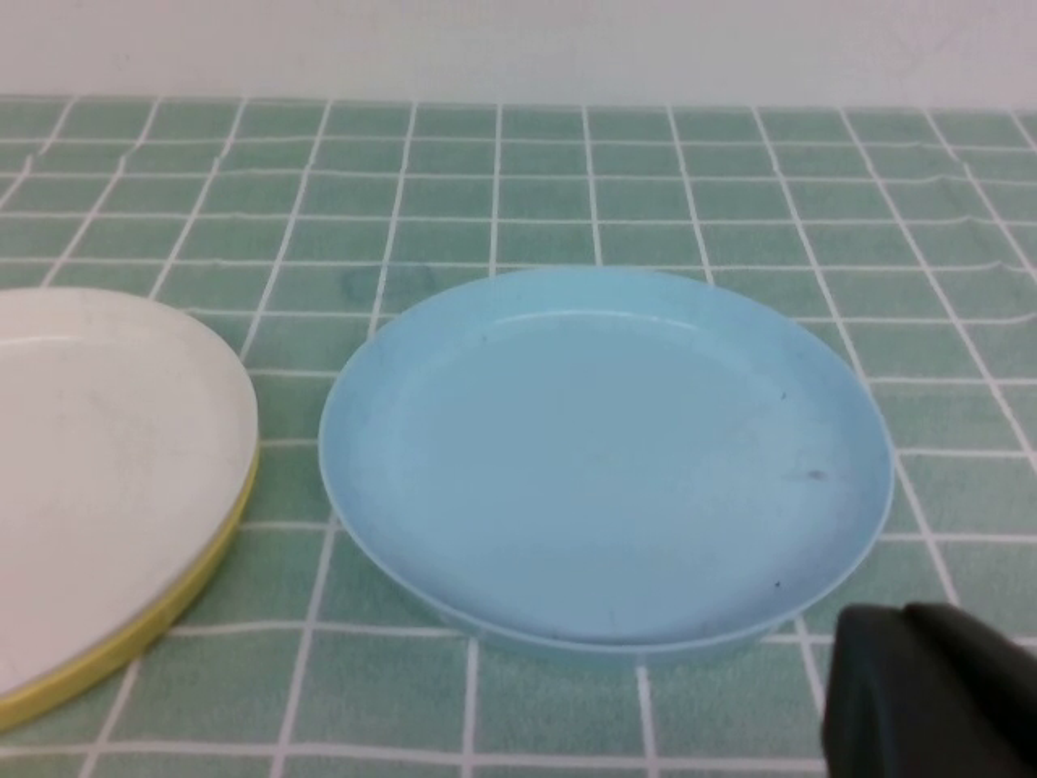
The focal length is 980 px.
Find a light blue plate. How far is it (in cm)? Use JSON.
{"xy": [603, 456], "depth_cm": 34.3}
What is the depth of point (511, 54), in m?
0.518
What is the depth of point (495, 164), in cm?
49.1
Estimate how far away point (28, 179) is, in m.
0.476
